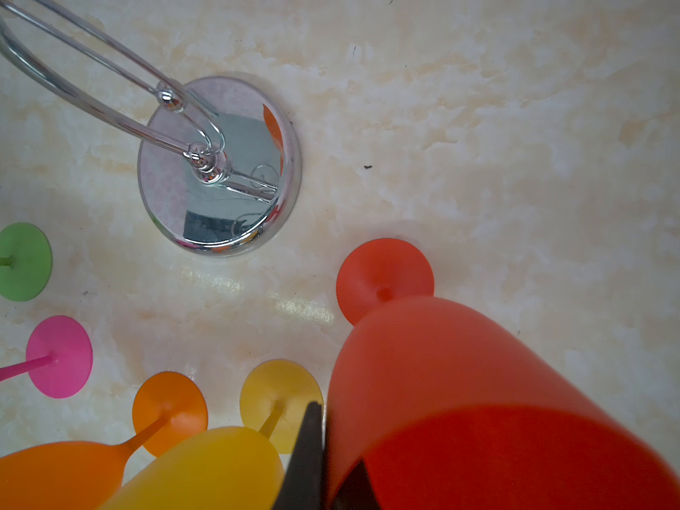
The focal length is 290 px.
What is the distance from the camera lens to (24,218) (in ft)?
0.890

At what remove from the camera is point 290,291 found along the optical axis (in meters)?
0.247

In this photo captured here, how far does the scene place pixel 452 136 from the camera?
0.240 meters

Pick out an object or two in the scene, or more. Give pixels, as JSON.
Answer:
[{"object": "red wine glass", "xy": [469, 375]}]

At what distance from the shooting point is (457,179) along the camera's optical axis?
238mm

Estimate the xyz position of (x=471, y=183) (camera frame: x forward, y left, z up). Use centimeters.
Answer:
(23.8, -10.5, 5.4)

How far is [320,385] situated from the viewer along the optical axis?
0.794 feet

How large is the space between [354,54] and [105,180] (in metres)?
0.259

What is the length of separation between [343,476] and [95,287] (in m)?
0.310

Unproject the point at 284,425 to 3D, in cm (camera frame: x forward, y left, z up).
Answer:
(23.9, 4.8, -13.6)

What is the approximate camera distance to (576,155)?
0.761 ft

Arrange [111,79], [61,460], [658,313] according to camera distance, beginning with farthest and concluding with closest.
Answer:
[111,79] > [658,313] > [61,460]

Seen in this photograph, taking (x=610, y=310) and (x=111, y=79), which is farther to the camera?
(x=111, y=79)

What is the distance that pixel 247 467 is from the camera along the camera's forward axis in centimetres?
12.4

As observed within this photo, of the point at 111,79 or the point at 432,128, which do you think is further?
the point at 111,79

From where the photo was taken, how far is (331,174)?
0.247m

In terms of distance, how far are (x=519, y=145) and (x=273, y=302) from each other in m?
0.234

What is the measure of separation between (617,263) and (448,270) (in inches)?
4.77
